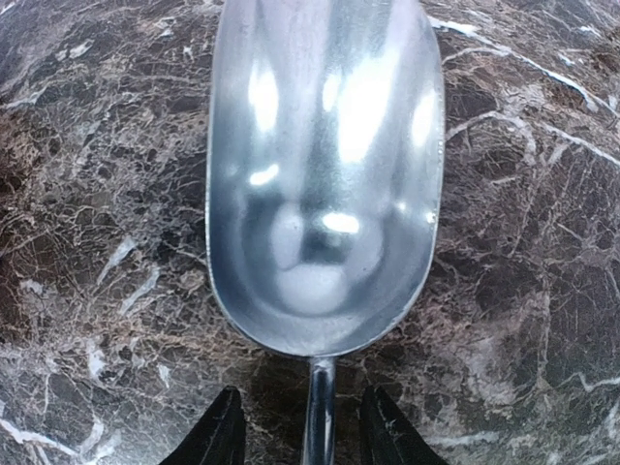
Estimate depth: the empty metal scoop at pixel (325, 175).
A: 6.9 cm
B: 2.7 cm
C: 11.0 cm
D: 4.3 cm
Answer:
C
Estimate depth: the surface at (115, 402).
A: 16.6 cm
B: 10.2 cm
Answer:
B
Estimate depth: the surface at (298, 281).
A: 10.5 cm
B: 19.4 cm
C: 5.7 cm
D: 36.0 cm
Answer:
A
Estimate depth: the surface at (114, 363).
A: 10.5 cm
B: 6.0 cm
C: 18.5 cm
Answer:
A
